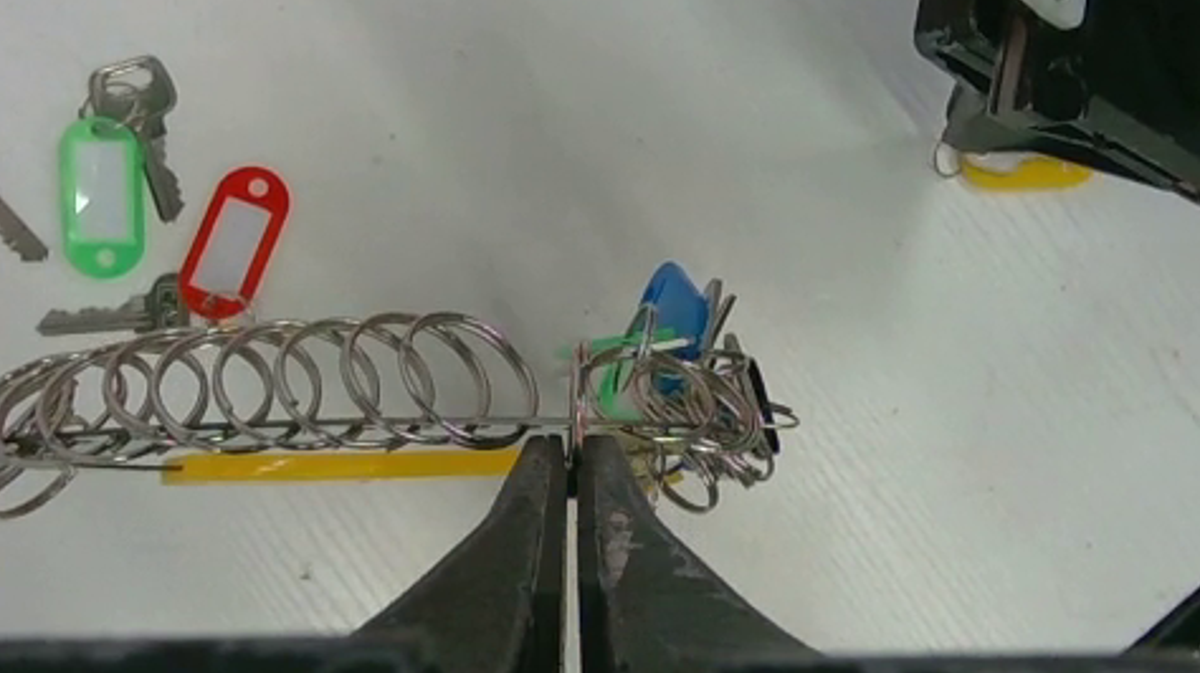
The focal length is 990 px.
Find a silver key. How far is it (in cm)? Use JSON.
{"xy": [158, 309], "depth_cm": 29.4}
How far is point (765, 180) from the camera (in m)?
0.32
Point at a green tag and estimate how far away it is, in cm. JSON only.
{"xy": [102, 170], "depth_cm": 29.4}
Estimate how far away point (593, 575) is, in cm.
9.1
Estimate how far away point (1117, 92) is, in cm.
18.9
